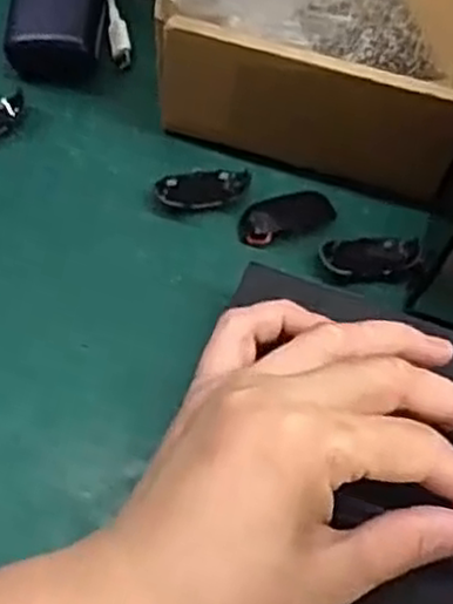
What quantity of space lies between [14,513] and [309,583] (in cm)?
12.3

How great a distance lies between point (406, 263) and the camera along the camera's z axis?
14.39 inches

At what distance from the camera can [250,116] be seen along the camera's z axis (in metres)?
0.37

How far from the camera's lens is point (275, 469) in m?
0.22

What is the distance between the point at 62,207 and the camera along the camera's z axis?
1.213 ft

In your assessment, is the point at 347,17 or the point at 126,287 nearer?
the point at 126,287

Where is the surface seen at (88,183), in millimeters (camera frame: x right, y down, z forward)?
(-63, -54, 378)

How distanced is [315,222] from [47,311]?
125 mm

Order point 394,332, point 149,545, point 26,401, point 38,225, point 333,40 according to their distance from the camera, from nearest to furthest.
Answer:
point 149,545 < point 394,332 < point 26,401 < point 38,225 < point 333,40

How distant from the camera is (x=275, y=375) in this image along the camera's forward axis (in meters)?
0.26

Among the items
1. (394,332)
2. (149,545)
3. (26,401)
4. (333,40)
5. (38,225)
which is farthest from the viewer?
(333,40)

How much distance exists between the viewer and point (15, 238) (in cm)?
36.0

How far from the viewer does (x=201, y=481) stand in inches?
9.22

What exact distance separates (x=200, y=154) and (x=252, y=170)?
2.7 centimetres

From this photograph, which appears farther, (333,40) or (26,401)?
(333,40)

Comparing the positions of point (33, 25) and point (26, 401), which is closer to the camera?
point (26, 401)

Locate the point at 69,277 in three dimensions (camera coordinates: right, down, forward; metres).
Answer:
(-0.068, -0.011, 0.355)

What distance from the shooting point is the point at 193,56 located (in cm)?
34.6

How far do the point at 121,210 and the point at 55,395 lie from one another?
0.301ft

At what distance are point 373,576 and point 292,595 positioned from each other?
30 mm

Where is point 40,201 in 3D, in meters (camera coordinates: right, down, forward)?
(-0.084, -0.045, 0.370)

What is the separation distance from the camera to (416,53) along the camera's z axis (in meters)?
0.41

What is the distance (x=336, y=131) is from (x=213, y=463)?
19.2 cm
